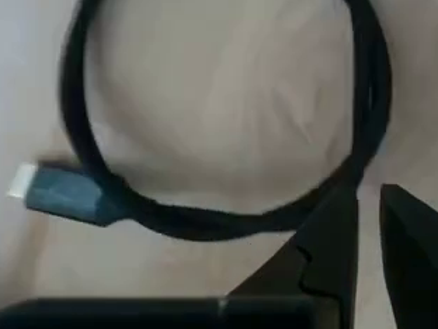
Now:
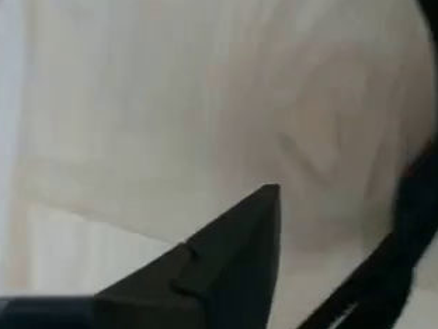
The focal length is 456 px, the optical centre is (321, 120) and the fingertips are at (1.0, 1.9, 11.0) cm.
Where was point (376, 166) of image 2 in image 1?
[339, 129]
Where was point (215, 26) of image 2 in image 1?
[234, 14]
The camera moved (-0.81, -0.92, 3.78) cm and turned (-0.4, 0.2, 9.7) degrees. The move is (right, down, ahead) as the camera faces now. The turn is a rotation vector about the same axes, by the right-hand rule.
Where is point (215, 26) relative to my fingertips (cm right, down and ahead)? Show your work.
In image 1: (234, 14)
Lens distortion: small
Without the rotation = (234, 14) rotated by (0.4, -0.2, -9.7) degrees = (215, 27)
Shift in y = 27 - 26 = 1 px, too small to triangulate
Estimated depth ~ 10.8 cm
Right of the camera = (x - centre x) * depth / focal length = (215 - 321) * 10.8 / 456 = -2.5 cm
Down from the camera = (y - centre y) * depth / focal length = (26 - 120) * 10.8 / 456 = -2.2 cm
From the fingertips = (right, down, depth) - fingertips = (-2.5, -2.2, 10.8) - (1.0, 1.9, 11.0) = (-3.5, -4.1, -0.2) cm
Between the fingers? no
